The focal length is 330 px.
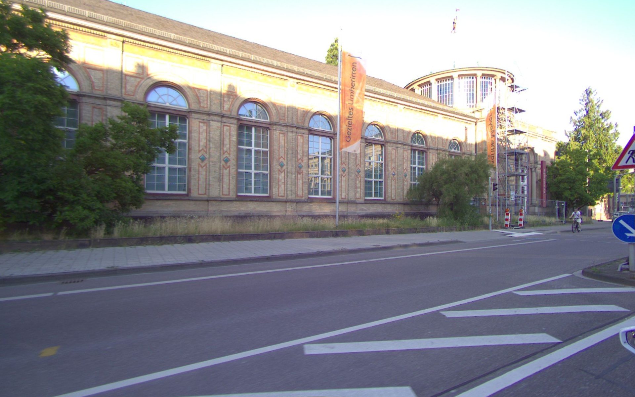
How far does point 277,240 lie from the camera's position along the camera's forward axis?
13.1 meters

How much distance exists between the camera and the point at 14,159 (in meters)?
9.11

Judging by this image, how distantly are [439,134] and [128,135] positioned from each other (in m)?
25.0

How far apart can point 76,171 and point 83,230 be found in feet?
8.74

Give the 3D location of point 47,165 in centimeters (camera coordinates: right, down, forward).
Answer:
(-896, -112, 1069)

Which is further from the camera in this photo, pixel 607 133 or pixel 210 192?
pixel 607 133

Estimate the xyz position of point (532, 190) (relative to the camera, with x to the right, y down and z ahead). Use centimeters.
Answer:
(2381, -113, 3652)

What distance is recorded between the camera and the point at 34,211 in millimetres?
10572

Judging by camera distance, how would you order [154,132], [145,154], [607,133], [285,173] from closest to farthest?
[145,154] → [154,132] → [285,173] → [607,133]

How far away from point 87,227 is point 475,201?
24.4 metres

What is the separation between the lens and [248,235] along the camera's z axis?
13.8 meters

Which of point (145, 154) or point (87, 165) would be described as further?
point (145, 154)

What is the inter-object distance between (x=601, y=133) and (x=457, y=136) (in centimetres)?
3626

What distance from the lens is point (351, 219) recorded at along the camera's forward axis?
20.2 meters

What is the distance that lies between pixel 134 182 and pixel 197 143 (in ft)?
18.5

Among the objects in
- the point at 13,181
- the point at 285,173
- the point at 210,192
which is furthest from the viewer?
the point at 285,173

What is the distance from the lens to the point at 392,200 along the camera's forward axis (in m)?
26.1

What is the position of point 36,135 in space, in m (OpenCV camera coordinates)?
(-7.73, -1.71, 8.88)

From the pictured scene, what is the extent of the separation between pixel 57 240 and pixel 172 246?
3.47 metres

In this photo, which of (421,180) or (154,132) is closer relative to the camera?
(154,132)

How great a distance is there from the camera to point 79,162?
12.9 meters

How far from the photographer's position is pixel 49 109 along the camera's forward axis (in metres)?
8.52

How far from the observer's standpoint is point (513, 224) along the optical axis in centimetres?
2417
